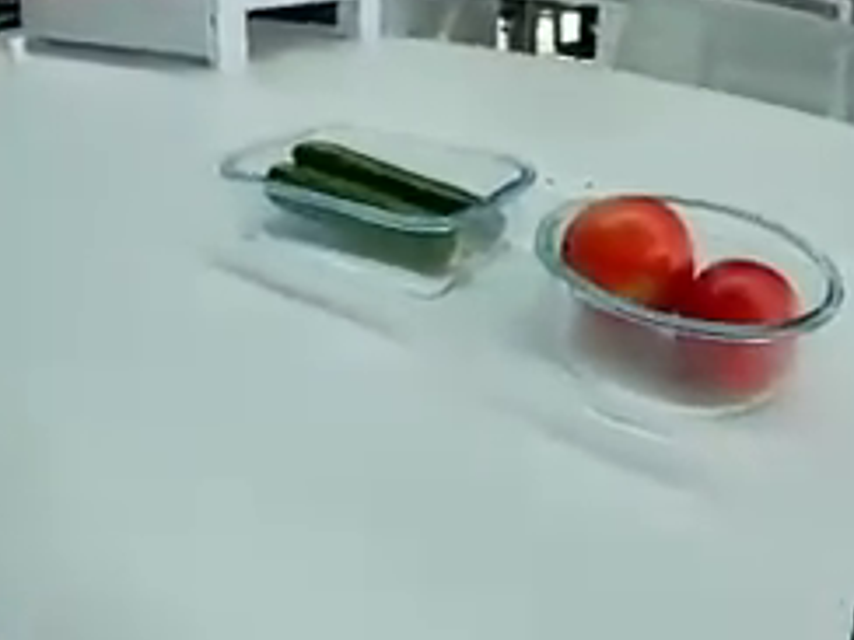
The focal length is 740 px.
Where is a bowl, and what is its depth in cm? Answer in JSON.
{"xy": [663, 358], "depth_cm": 39.7}
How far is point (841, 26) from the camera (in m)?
0.993
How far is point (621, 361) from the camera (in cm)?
39.8
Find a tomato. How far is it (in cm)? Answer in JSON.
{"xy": [624, 246], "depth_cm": 38.1}
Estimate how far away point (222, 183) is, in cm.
63.6
